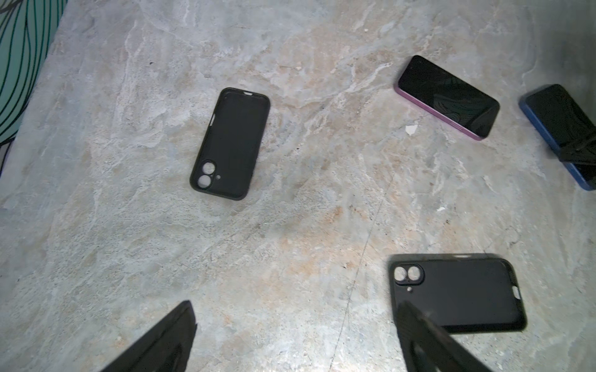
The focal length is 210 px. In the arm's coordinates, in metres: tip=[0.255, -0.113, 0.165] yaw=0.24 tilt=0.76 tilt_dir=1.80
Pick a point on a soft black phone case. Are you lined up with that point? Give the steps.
Soft black phone case: pixel (462, 291)
Where the gripper would land if lowered straight down: (290, 279)
Gap right in the picture ≈ 0.205 m
Gap up in the picture ≈ -0.015 m
Picture right, in the arm's axes = (cos(yaw), sin(yaw)) = (cos(0.24), sin(0.24)) = (0.971, 0.238)
Picture up, in the arm's axes = (-sin(yaw), cos(yaw)) = (-0.238, 0.971)
Move = gap right × picture right + gap up × picture up = 0.205 × (0.971, 0.238) + (-0.015) × (-0.238, 0.971) = (0.203, 0.034) m
New position = tip + move = (0.255, -0.113) + (0.203, 0.034) = (0.458, -0.079) m
Length of the move = √(0.203² + 0.034²) = 0.206 m
Lined up (within 0.02 m)? 0.206 ≥ 0.02, so no
